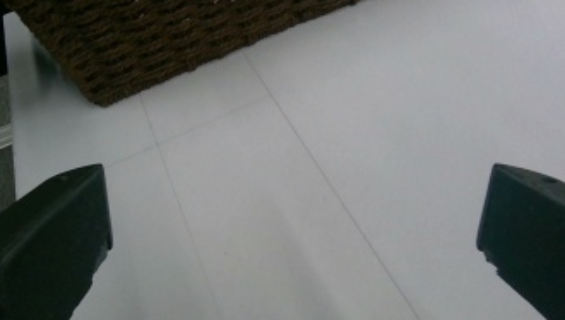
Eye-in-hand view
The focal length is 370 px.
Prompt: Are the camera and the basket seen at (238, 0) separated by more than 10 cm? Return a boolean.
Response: true

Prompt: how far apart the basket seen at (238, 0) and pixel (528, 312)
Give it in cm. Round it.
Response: about 26 cm

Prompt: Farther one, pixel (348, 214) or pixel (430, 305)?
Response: pixel (348, 214)

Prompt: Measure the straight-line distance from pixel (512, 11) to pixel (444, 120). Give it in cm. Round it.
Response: about 13 cm

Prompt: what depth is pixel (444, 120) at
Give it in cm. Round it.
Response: about 26 cm

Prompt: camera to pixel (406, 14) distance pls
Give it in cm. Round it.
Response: about 32 cm

